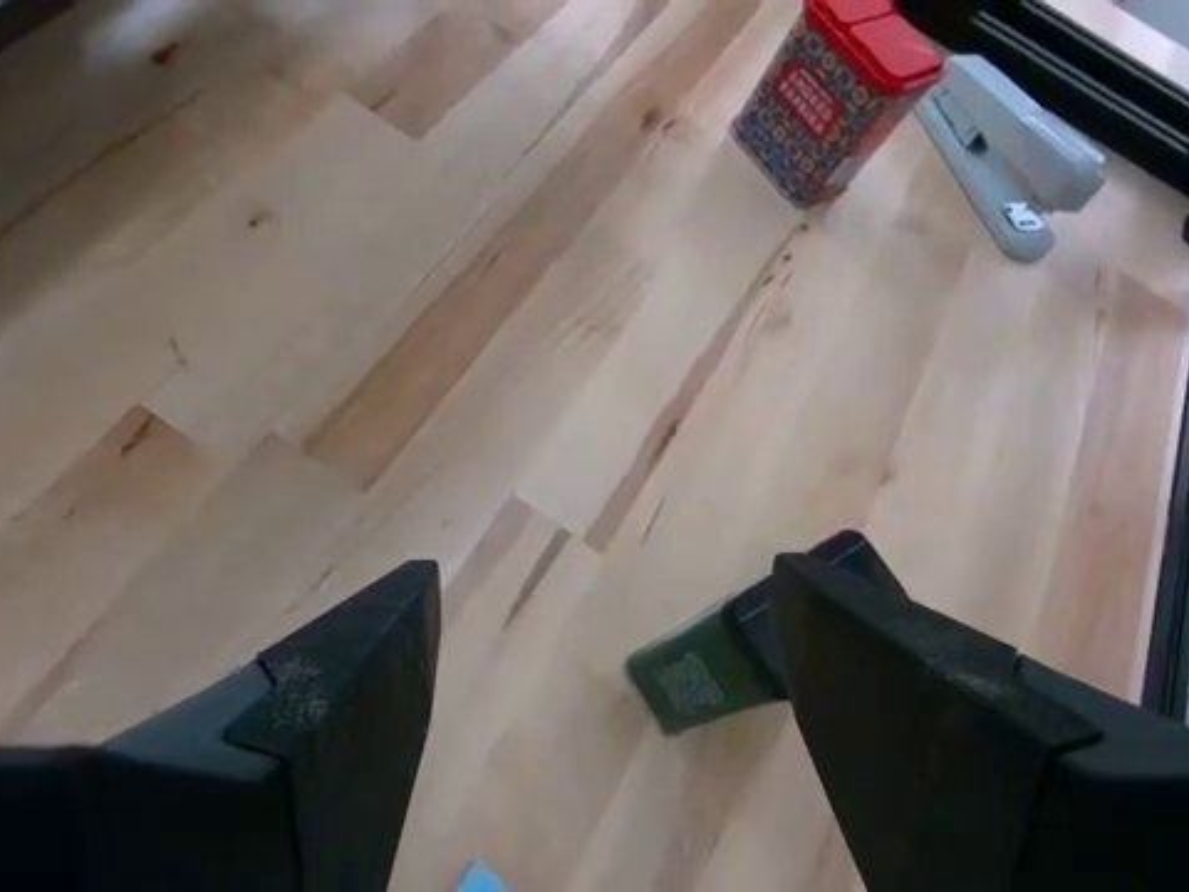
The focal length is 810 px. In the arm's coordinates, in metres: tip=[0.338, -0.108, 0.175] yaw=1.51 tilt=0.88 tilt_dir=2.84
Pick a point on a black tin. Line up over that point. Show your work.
Black tin: pixel (699, 675)
Where the gripper would land: (406, 764)
Error right in the image ≈ 0.083 m
Error up in the image ≈ 0.022 m
Image right, in the arm's axes = (cos(yaw), sin(yaw)) = (cos(1.51), sin(1.51)) = (0.061, 0.998)
Image up, in the arm's axes = (-sin(yaw), cos(yaw)) = (-0.998, 0.061)
Move = error right · image right + error up · image up = 0.083 · (0.061, 0.998) + 0.022 · (-0.998, 0.061) = (-0.017, 0.084) m
New position = tip + move = (0.338, -0.108) + (-0.017, 0.084) = (0.321, -0.024) m
Length of the move = √((-0.017)² + 0.084²) = 0.086 m
Already lined up (within 0.02 m)? 0.086 ≥ 0.02, so no
